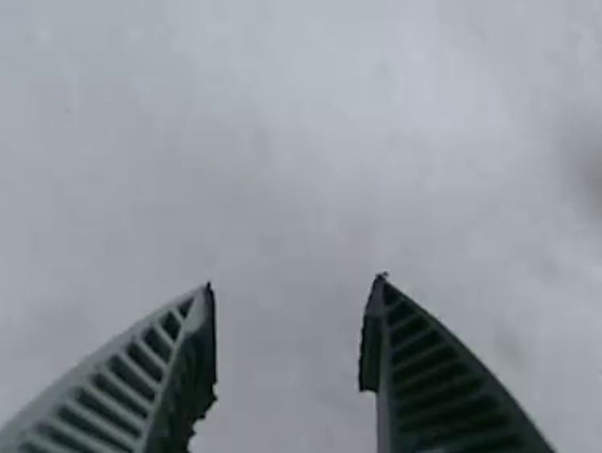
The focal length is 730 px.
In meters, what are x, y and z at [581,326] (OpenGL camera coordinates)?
(0.066, -0.023, -0.178)

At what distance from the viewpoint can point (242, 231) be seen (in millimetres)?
169

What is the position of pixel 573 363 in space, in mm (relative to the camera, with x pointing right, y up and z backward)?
(64, -32, -179)

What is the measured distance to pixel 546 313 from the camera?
0.177m

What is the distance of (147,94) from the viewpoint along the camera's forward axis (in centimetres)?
16.8

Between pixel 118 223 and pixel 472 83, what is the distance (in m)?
0.089

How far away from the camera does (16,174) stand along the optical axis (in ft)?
0.550

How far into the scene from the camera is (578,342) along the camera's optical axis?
17.9cm

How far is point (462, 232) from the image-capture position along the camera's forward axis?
0.173 metres

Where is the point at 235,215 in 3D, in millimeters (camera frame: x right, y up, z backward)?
(-15, 3, -169)

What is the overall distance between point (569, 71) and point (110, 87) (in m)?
0.108

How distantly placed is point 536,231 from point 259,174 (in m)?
0.066

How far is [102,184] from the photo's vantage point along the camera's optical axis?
169mm

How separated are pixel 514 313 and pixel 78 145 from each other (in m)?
0.110

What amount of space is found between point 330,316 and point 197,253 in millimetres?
34

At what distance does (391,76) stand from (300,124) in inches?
0.95

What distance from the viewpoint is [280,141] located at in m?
0.169

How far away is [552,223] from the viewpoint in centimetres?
17.6
